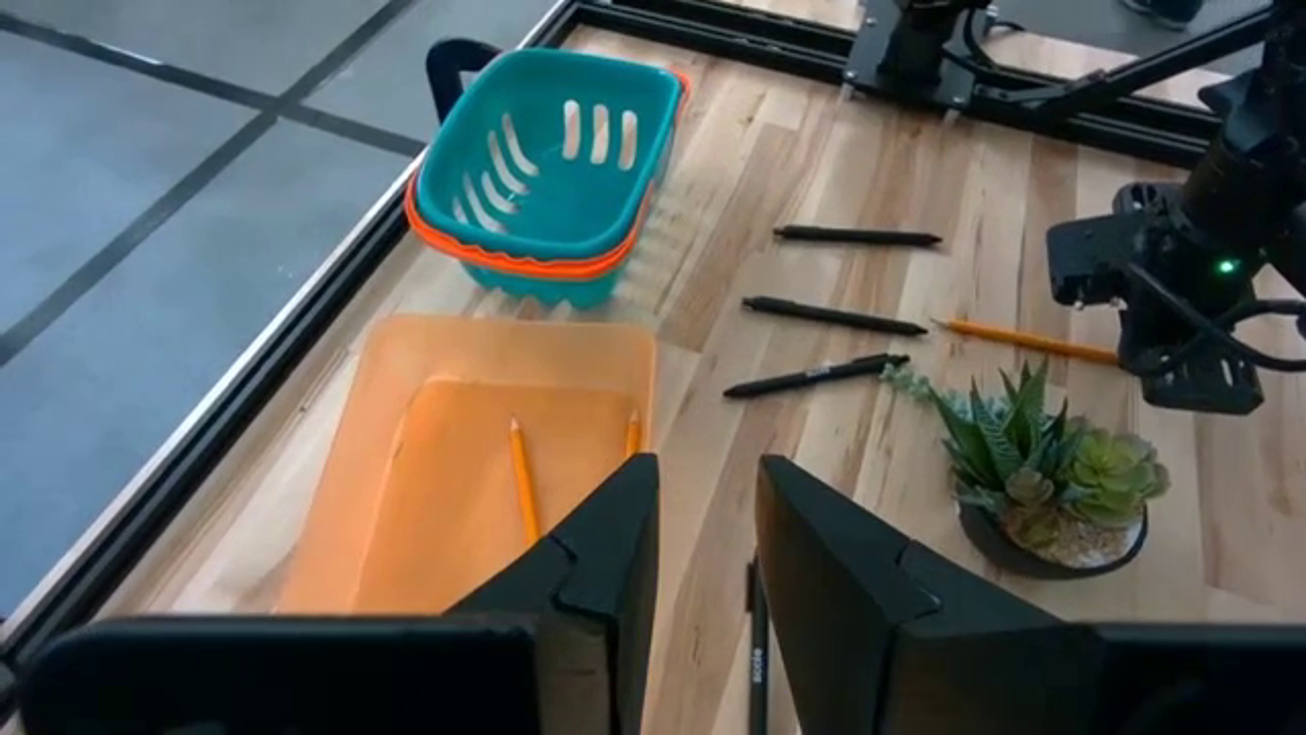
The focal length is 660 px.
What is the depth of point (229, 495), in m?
0.431
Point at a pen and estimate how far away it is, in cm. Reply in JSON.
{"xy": [864, 366], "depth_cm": 49.1}
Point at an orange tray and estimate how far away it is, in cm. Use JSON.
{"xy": [415, 531], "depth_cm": 42.0}
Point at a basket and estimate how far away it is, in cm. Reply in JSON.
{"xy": [533, 186], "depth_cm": 59.6}
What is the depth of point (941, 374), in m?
0.495
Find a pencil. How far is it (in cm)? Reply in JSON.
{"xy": [515, 427], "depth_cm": 45.8}
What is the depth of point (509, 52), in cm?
53.7
